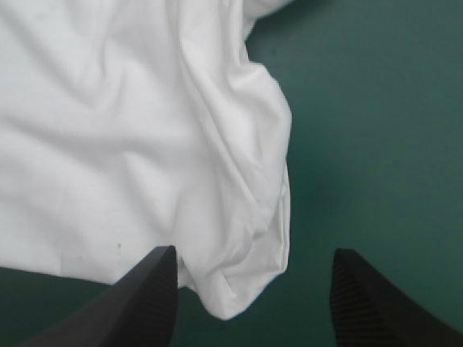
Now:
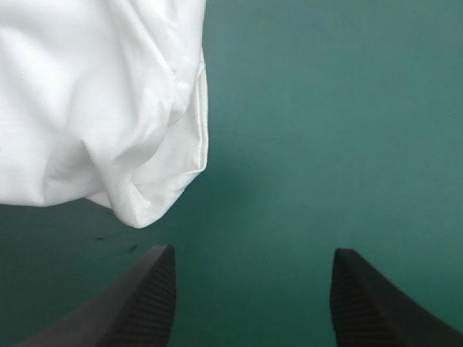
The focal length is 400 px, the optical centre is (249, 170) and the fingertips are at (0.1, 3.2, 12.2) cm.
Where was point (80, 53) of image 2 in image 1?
[184, 172]
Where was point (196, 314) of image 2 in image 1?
out of view
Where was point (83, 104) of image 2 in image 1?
[185, 216]
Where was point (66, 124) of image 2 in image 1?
[173, 229]
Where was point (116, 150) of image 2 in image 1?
[206, 269]
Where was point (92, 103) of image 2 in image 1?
[192, 216]
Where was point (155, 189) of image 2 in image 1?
[241, 283]
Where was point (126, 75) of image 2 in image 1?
[219, 198]
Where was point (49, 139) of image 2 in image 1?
[159, 239]
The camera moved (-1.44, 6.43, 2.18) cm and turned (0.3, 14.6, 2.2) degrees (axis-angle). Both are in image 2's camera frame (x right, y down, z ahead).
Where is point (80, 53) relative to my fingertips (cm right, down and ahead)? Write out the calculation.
Match in image 1: (184, 172)
Lens distortion: small
Corrected for the turn = (184, 172) rotated by (-0.3, -14.6, -2.2) degrees = (73, 179)
Shift in y = 179 - 53 = 126 px
Pixels from centre = 179 - 170 = 9 px
Depth = (focal length × move down - pixels from centre × move ahead) / shift = (400 × 6.43 - 9 × 2.18) / 126 = (2572 - 19.62) / 126 = 2552.38 / 126 = 20.3 cm
Right of the camera = (x - centre x) × depth / focal length = (80 - 249) × 20.3 / 400 = -8.6 cm
Down from the camera = (y - centre y) × depth / focal length = (53 - 170) × 20.3 / 400 = -5.9 cm
Offset = (right, down, depth) - fingertips = (-8.6, -5.9, 20.3) - (0.1, 3.2, 12.2) = (-8.7, -9.1, 8.1) cm
Between the fingers? no
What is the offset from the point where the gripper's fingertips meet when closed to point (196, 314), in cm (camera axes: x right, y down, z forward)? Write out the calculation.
Match in image 1: out of view, so can't triangulate
Depth ≈ 24.1 cm
Right of the camera = (x - centre x) × depth / focal length = (196 - 249) × 24.1 / 400 = -3.2 cm
Down from the camera = (y - centre y) × depth / focal length = (314 - 170) × 24.1 / 400 = 8.7 cm
Offset = (right, down, depth) - fingertips = (-3.2, 8.7, 24.1) - (0.1, 3.2, 12.2) = (-3.3, 5.5, 11.9) cm
Between the fingers? no
